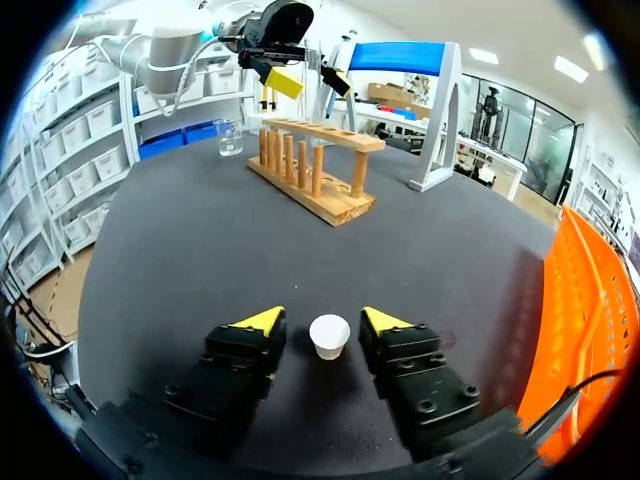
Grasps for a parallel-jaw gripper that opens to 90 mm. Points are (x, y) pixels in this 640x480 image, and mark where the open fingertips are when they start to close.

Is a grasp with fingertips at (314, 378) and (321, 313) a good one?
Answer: Yes

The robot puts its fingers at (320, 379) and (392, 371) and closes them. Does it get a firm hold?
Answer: No

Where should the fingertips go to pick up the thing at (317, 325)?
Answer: [[294, 344], [362, 344]]

